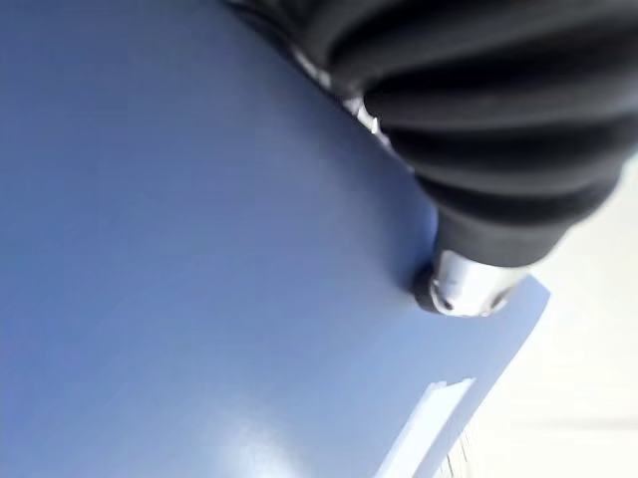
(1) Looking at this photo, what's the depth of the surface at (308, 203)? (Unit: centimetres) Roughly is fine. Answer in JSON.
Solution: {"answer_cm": 8}
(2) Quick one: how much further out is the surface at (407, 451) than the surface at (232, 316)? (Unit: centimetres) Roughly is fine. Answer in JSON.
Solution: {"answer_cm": 5}
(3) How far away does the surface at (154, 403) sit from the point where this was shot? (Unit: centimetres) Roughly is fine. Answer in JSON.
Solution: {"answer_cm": 7}
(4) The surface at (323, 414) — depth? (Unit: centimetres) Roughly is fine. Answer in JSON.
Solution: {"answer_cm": 9}
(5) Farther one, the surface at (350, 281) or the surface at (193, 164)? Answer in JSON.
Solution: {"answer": "surface at (350, 281)"}
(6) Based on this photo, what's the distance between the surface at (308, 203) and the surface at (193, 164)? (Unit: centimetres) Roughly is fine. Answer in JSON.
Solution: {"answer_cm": 3}
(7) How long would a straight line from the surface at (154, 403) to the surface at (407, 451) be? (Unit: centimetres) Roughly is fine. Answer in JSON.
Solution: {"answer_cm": 10}
